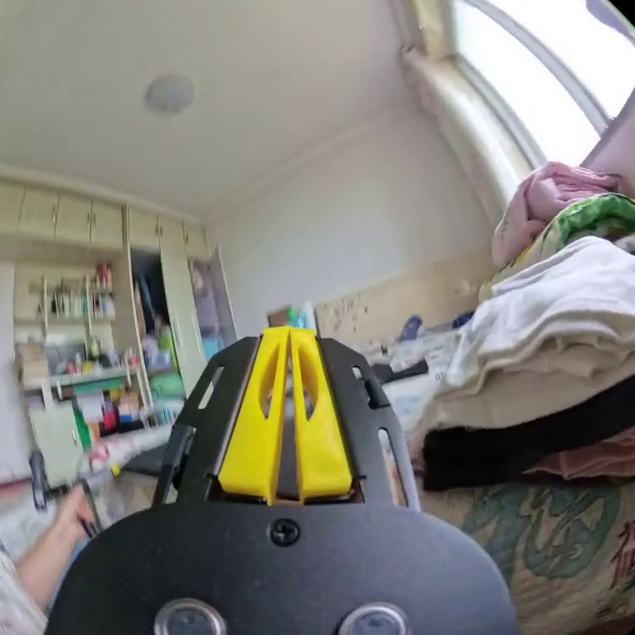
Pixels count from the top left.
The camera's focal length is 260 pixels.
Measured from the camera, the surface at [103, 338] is 4.12 metres away.
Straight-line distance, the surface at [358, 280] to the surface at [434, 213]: 1.76 metres.
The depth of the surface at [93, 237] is 3.68 metres.
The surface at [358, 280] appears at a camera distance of 4.57 metres.
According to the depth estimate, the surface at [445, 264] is 3.97 metres from the camera.
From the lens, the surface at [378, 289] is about 4.44 metres away.
